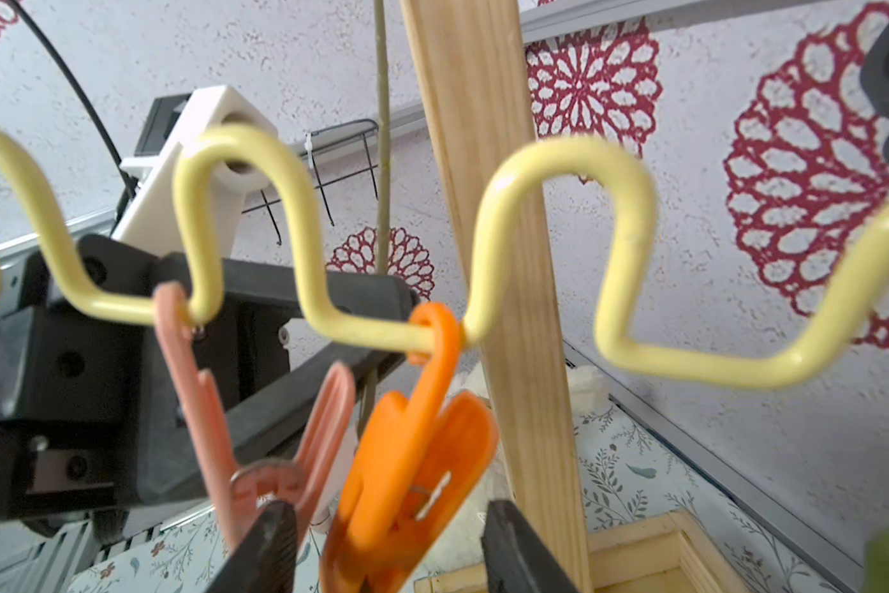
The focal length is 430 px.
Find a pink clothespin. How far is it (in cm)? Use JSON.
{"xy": [289, 480], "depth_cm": 10.0}
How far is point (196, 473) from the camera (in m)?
0.107
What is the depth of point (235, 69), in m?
0.492
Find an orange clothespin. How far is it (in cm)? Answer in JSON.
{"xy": [400, 472], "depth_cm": 8.1}
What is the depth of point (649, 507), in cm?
41.7
